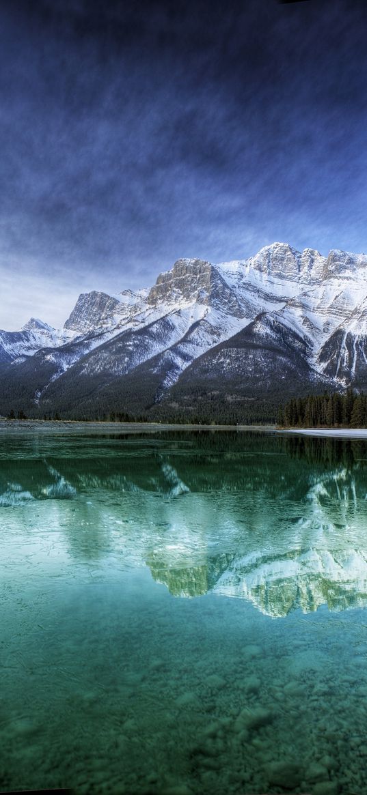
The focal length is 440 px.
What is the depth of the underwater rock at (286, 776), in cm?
438.3
